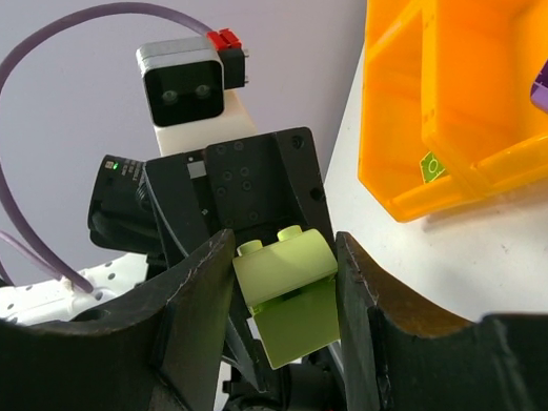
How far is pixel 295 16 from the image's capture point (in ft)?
2.238

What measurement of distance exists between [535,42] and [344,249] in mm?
304

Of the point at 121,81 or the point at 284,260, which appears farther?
the point at 121,81

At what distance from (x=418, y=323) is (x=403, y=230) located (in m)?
0.411

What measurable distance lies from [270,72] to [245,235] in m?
0.534

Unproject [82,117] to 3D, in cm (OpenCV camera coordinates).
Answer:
(-31.0, -14.4, 68.2)

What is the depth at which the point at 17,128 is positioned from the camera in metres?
0.672

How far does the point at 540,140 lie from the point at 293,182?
0.524ft

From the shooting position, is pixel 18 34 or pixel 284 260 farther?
pixel 18 34

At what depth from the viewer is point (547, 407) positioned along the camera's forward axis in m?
0.029

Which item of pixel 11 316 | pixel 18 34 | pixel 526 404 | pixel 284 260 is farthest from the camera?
pixel 18 34

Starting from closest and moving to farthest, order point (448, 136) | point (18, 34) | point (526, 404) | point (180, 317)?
point (526, 404) → point (180, 317) → point (448, 136) → point (18, 34)

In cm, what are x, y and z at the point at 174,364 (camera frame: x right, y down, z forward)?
(-1.9, 3.0, 8.0)

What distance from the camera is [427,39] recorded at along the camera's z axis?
1.071ft

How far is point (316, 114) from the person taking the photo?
74.2cm

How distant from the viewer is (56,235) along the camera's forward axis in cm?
74.1

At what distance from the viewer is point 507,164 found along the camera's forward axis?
273mm

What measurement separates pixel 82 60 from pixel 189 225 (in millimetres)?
569

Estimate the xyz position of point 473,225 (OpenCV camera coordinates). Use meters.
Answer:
(0.176, 0.018, 0.353)

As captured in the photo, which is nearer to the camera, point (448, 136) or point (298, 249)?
point (298, 249)

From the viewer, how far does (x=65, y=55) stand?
0.648 metres

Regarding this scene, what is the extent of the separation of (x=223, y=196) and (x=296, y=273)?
0.353 ft

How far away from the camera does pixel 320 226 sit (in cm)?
21.0
